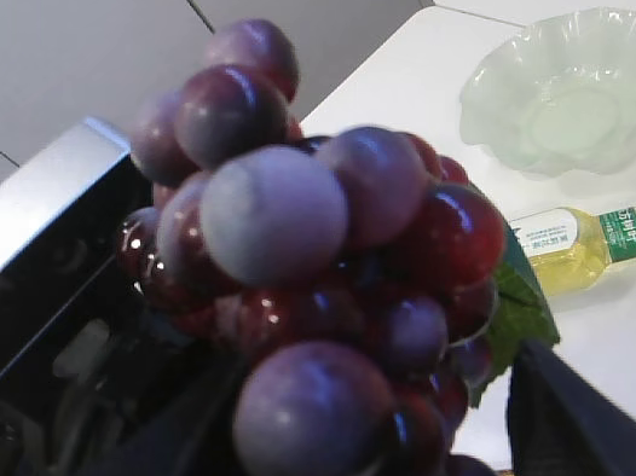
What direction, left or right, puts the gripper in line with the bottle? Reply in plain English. The bottle? right.
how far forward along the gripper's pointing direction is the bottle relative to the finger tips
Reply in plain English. About 32.9 cm along the axis.
